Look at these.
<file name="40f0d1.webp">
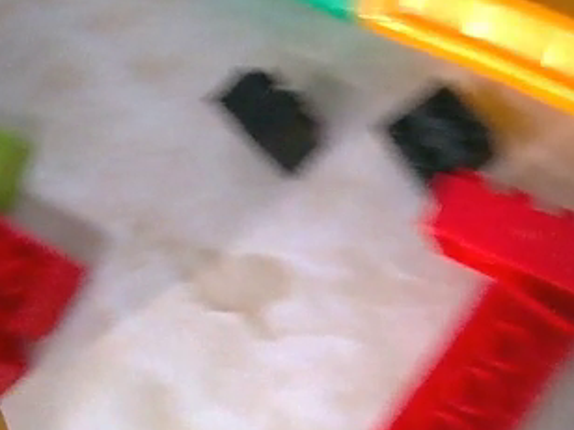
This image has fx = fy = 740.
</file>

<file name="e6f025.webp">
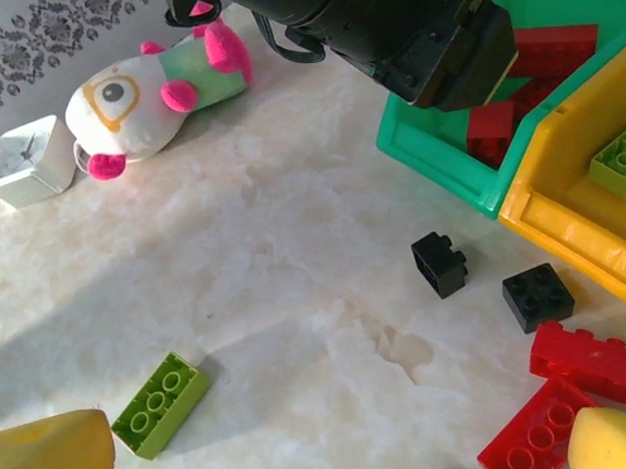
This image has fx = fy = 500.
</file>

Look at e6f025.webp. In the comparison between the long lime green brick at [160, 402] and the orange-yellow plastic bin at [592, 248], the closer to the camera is the orange-yellow plastic bin.
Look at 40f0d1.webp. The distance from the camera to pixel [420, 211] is 26.2 cm.
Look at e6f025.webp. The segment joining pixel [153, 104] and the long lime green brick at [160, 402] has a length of 28.2 cm.
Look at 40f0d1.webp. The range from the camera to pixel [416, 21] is 24.6 cm.
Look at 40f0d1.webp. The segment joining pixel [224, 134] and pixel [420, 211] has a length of 9.0 cm.
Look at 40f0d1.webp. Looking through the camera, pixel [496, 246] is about 21.6 cm away.
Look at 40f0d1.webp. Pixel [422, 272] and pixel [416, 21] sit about 8.7 cm from each other.
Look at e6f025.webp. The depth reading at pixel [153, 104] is 48.5 cm.
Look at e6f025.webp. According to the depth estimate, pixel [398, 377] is 31.2 cm from the camera.
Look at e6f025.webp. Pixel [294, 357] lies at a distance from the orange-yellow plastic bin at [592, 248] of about 20.2 cm.
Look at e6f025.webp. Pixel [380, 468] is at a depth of 28.5 cm.
